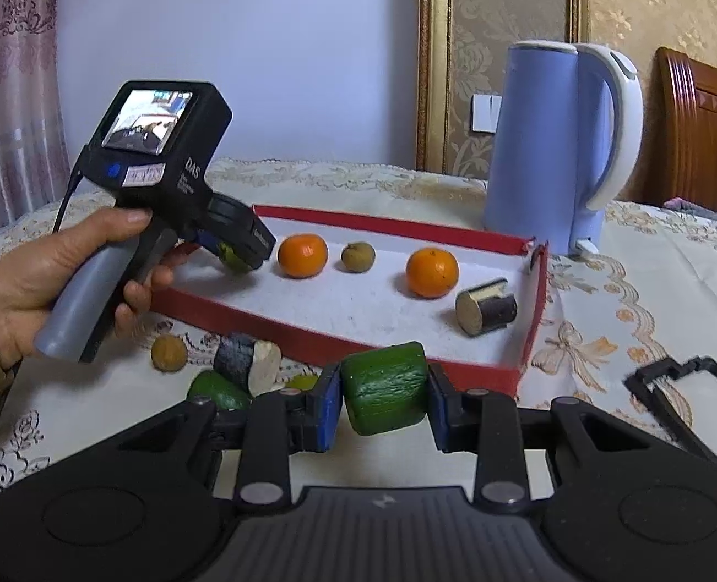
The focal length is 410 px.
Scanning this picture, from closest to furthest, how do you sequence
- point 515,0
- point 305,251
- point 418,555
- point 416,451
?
point 418,555 → point 416,451 → point 305,251 → point 515,0

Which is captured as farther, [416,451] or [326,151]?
[326,151]

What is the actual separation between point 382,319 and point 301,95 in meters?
0.899

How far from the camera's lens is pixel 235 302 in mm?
342

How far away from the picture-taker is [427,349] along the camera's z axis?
286mm

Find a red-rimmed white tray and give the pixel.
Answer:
[333, 331]

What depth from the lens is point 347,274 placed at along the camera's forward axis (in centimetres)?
37.9

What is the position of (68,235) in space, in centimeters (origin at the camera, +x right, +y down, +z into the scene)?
(-16.8, -3.0, 19.3)

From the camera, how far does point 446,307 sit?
0.328 m

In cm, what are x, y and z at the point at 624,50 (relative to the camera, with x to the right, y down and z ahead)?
(68.3, -62.1, 76.4)

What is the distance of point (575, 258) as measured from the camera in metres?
0.410

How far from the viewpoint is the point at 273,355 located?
0.249 metres

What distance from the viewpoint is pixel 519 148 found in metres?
0.399

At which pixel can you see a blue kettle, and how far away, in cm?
[548, 144], 37.5 cm

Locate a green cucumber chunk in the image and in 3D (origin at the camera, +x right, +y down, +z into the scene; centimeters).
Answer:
(386,395), at (0.9, 3.4, 13.0)

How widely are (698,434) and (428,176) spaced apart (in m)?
0.595

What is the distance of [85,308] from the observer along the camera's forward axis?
0.656 feet

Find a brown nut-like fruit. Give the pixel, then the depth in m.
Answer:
[169, 353], 0.260 m

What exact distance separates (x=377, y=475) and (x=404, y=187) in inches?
20.25

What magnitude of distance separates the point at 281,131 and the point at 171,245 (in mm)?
897

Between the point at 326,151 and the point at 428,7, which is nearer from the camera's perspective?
the point at 428,7
